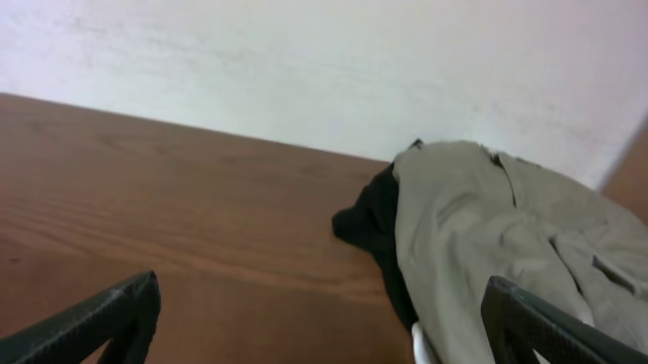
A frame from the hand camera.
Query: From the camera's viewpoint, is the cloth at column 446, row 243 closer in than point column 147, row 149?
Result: yes
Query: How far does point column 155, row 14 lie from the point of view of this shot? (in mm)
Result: 531 mm
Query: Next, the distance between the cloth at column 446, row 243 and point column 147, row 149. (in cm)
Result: 45 cm
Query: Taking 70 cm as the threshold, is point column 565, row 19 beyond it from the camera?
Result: no
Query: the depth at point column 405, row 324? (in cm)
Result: 31 cm
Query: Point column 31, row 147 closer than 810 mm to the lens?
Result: yes
